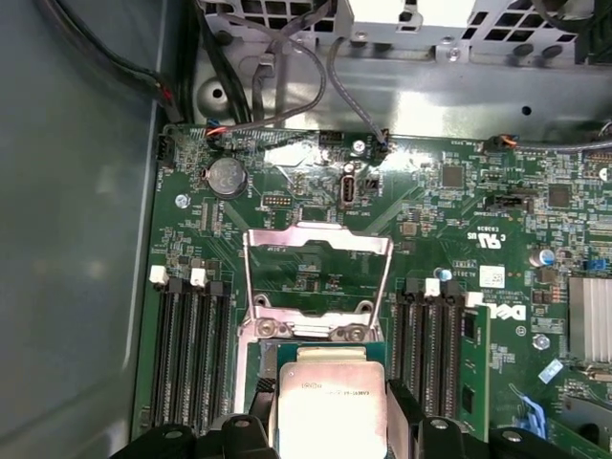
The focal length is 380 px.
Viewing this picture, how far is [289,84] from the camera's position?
0.747ft

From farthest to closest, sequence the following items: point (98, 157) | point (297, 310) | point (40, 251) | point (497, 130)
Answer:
point (497, 130), point (297, 310), point (98, 157), point (40, 251)

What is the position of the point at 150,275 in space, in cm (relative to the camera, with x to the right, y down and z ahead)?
(-7.6, 2.0, 18.6)

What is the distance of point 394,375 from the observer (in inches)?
7.68

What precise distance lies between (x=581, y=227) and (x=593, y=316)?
1.88 inches

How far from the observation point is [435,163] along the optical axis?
0.21 m

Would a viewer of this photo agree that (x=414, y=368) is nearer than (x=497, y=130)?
Yes

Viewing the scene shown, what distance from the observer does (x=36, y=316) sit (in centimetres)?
12.7

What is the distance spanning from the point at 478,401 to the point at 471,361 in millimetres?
17

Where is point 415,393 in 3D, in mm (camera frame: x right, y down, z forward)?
(56, 81, 192)

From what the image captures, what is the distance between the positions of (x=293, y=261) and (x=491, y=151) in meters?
0.12

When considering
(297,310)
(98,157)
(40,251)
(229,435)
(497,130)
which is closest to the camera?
(229,435)

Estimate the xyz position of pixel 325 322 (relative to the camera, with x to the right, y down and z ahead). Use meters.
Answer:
(0.010, 0.044, 0.189)

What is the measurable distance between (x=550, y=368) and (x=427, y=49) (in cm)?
19.3

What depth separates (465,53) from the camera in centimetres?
22.5

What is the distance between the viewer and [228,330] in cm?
19.7

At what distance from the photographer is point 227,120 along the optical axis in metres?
0.23

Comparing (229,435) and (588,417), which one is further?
(588,417)

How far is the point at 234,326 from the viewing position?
0.20 metres

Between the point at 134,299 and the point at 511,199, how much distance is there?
202 mm

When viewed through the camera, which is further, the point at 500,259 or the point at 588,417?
the point at 500,259

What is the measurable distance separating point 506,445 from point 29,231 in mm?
155

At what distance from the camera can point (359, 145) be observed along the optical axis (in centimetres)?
20.6
